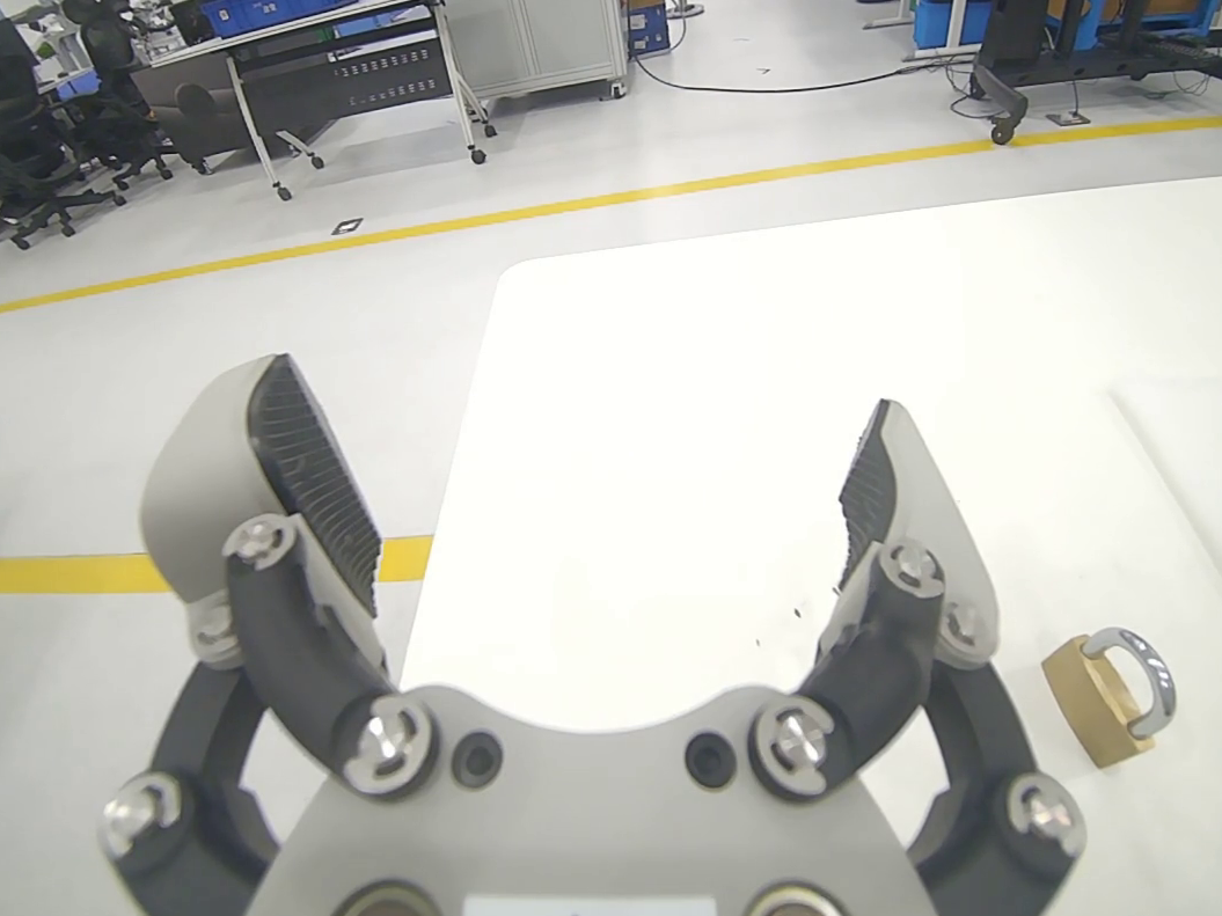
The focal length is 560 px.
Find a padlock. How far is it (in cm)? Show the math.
Pixel: (1092, 694)
Edge pixels: (1088, 637), (1145, 750)
Apparent size = √((1145 - 1088)² + (750 - 637)²) = 127 px
True size ≈ 4.5 cm
Depth = focal length × true size / apparent size = 560 × 4.5 / 127 = 19.8 cm
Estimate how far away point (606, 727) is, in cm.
25.6
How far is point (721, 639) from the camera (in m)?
0.276
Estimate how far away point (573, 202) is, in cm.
234.4
